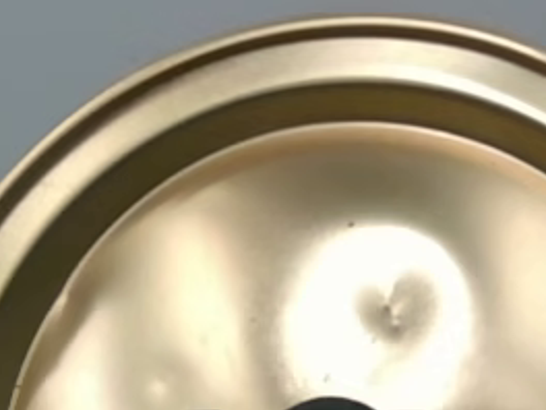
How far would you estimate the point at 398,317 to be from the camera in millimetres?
142

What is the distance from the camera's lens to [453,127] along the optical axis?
0.476 feet

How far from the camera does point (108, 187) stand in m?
0.156

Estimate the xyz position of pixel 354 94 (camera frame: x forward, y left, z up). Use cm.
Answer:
(14.7, -1.5, 2.0)

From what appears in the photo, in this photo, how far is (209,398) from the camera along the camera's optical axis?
146 millimetres

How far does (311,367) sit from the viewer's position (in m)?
0.143

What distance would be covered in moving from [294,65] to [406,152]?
2.6 centimetres

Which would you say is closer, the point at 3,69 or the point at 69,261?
the point at 69,261

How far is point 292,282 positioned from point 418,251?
0.93 inches

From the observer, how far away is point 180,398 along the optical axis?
14.8cm

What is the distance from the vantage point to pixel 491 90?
0.454 ft

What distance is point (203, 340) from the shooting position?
5.87 inches

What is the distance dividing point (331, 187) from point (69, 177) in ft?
0.159

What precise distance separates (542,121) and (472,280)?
3.1 cm

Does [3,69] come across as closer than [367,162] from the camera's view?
No

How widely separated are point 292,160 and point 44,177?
0.151 feet

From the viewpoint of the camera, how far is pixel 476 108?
14.0 centimetres

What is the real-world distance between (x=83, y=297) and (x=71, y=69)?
0.148 m

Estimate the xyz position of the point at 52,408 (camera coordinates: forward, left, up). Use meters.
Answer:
(0.155, 0.040, -0.038)

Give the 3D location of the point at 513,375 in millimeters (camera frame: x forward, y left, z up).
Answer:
(135, -42, -30)
